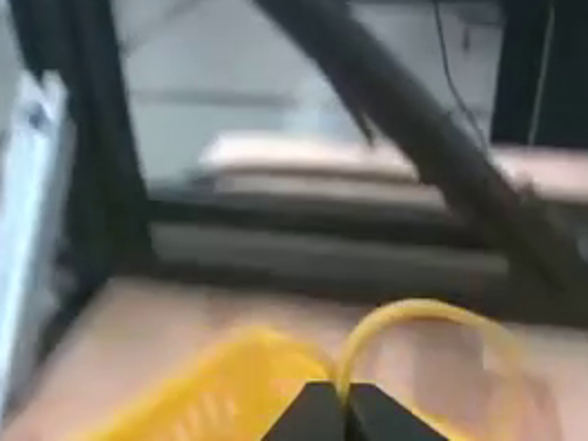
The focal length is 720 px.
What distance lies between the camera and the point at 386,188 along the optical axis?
419 mm

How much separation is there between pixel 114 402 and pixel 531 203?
19.1 centimetres

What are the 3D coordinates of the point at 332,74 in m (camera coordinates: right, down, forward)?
(0.015, -0.057, 0.294)

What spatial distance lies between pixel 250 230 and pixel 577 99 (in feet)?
1.800

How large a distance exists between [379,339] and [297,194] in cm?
11.2

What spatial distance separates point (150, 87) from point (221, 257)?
251.9 cm

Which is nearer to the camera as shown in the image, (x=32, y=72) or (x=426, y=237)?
(x=32, y=72)

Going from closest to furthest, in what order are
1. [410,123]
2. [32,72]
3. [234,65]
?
[410,123] → [32,72] → [234,65]

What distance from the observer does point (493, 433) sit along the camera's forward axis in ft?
0.899

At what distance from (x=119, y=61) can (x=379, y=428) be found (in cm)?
27.5

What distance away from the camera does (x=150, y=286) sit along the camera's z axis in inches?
14.47

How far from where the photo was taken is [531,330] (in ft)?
1.071

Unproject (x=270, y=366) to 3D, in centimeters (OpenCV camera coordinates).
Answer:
(-0.8, 4.9, 23.8)

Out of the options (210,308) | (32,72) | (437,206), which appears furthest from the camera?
(437,206)

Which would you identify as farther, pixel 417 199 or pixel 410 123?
pixel 417 199

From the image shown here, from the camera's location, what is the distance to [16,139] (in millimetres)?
319

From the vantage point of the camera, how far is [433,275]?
1.120 ft

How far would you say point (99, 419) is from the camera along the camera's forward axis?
11.32 inches

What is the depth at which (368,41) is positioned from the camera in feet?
0.953

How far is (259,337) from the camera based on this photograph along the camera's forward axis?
23.9cm

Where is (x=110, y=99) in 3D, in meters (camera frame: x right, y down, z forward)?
(-0.083, -0.054, 0.331)

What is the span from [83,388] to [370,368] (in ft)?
0.406
